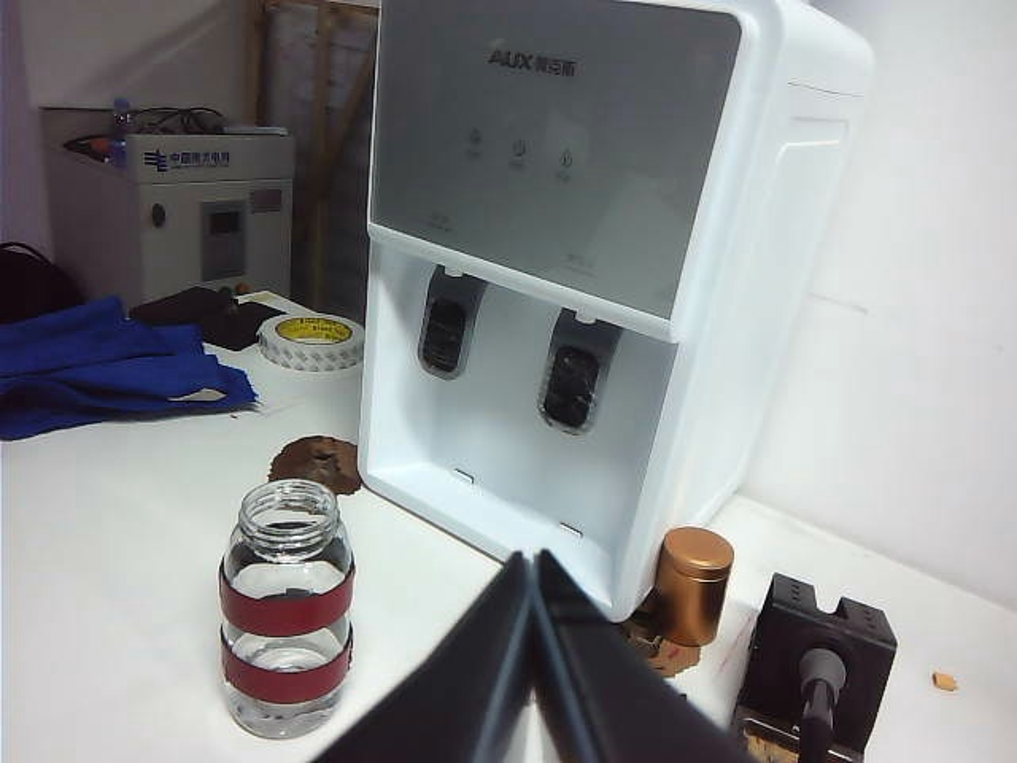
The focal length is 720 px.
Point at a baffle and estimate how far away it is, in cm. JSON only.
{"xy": [572, 369], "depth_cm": 44.6}
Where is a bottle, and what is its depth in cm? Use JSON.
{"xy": [285, 612], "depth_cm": 33.9}
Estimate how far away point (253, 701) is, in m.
0.359
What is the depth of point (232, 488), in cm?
54.9
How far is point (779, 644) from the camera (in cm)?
41.1
